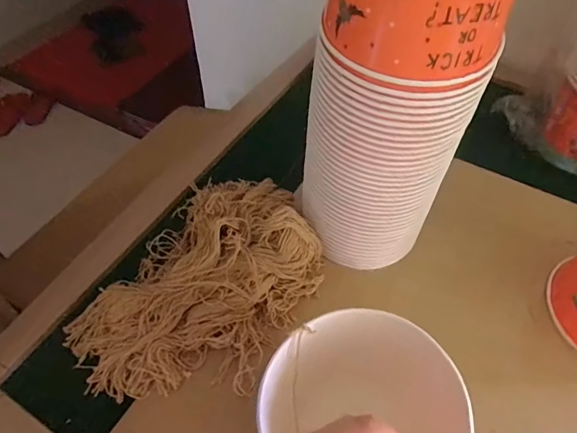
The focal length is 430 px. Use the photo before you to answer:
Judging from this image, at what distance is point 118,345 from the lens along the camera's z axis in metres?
0.474

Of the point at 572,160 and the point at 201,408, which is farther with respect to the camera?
the point at 572,160

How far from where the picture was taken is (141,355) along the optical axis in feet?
1.530

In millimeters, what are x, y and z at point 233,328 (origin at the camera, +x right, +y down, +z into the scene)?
(-62, 126, 483)

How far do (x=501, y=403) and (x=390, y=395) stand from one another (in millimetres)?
200

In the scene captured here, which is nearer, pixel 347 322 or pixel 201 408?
pixel 347 322

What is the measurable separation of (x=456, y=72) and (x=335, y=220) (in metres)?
0.219

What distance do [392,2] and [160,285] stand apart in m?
0.375

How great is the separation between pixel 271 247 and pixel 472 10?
1.038ft

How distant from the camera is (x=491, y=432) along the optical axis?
539mm

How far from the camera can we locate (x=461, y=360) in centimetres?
58.5

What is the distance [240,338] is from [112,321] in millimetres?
141

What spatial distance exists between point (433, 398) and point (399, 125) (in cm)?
28.5

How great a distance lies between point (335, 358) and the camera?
41.5cm

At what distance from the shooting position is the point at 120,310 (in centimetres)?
47.7

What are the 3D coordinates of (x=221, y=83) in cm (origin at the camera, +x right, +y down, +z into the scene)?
(-20.8, -41.6, 134.9)

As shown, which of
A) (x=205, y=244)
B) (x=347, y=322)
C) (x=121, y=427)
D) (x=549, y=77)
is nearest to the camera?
(x=347, y=322)

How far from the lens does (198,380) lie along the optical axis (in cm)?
47.4

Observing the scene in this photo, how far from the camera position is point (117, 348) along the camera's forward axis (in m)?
0.474

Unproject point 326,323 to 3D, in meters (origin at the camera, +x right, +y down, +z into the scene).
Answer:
(0.034, 0.096, 0.388)

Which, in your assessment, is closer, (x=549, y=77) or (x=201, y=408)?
(x=201, y=408)

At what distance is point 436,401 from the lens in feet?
1.484

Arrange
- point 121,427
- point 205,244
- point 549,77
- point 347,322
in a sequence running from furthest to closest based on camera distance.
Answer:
point 549,77
point 205,244
point 121,427
point 347,322
